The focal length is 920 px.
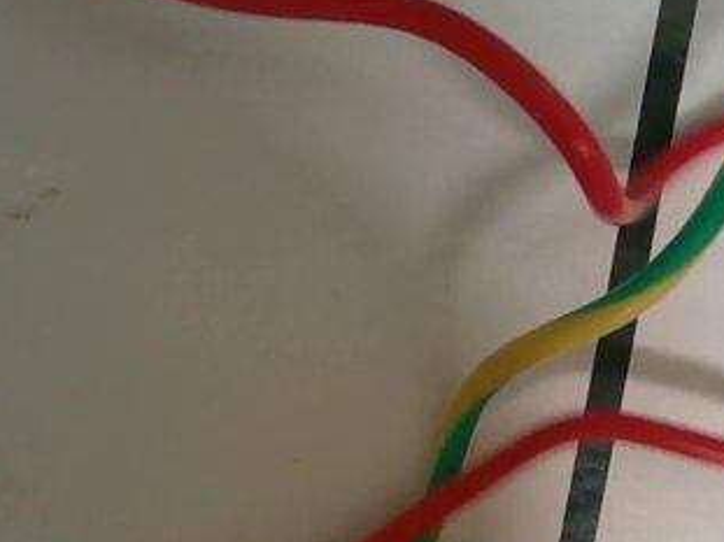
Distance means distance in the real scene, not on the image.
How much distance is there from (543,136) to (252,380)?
3.6cm

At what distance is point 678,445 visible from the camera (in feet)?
0.309

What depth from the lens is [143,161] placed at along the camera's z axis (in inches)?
3.33

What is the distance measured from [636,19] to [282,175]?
0.038m

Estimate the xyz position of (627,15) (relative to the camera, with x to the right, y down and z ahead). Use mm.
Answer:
(26, -25, 88)

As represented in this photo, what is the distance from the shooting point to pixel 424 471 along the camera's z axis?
0.091 m

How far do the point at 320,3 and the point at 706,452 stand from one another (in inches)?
2.37

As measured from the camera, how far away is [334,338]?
0.291 ft

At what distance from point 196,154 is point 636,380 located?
49 mm

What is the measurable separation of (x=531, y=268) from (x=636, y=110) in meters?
0.019

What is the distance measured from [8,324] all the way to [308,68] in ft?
0.116

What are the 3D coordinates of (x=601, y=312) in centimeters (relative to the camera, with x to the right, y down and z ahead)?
(2.4, 0.4, 9.1)

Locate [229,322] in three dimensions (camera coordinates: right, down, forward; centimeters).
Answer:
(-1.2, 0.5, 8.7)

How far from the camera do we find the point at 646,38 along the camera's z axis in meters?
0.088

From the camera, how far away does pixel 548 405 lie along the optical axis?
0.092 metres

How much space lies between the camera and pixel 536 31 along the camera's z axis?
0.087m

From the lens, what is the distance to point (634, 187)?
90 millimetres

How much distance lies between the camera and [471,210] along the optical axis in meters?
0.089
